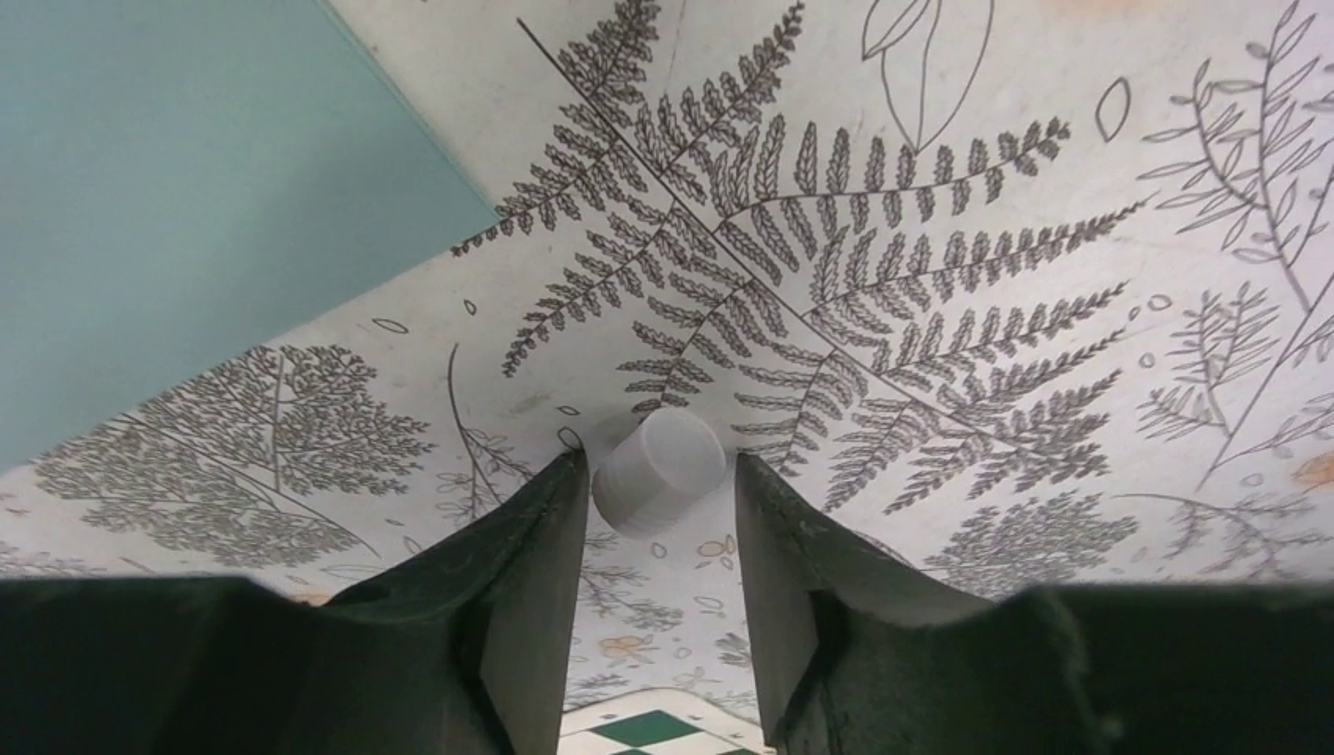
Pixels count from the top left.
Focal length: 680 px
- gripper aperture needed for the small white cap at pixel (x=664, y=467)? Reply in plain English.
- About 1.9cm.
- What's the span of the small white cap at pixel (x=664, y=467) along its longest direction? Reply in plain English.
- 3.0cm end to end.
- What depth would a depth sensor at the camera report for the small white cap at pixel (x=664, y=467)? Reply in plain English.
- Approximately 13.9cm.
